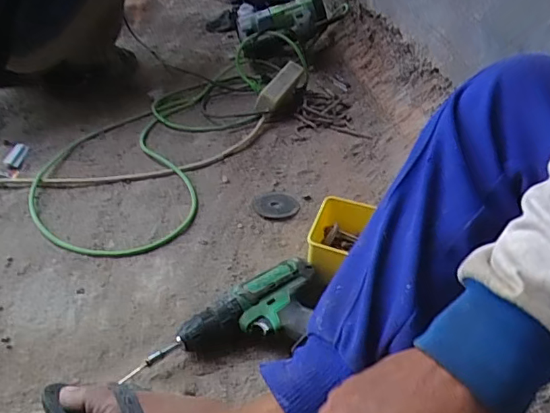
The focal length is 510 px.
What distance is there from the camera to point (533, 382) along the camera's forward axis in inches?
11.03

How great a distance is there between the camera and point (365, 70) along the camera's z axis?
3.910 feet

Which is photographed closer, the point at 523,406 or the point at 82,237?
the point at 523,406

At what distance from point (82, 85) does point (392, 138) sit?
0.703 m

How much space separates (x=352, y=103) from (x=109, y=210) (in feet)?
1.949

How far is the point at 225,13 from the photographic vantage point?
5.362 feet

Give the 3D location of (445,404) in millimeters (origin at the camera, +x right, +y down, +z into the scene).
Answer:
(92, 107, 277)

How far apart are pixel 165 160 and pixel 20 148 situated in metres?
0.286

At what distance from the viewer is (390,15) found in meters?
1.032

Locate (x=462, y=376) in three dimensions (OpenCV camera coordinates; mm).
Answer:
(104, 95, 285)

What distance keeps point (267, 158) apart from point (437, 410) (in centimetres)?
73.6

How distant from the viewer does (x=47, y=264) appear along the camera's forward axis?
0.734 meters

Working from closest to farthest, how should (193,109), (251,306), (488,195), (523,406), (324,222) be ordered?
(523,406), (488,195), (251,306), (324,222), (193,109)

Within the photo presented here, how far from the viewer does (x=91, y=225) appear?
0.804 meters

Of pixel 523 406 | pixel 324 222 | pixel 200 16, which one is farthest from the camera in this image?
pixel 200 16

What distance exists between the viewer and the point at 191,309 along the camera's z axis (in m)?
0.660

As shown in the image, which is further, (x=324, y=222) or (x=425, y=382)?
(x=324, y=222)

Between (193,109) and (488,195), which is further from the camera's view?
(193,109)

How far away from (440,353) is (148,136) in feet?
2.739

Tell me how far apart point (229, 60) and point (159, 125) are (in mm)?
393

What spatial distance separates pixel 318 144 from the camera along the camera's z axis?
103.3 cm

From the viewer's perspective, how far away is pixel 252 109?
1.096m

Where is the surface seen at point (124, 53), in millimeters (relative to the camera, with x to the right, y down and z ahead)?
(-365, -373, 1247)
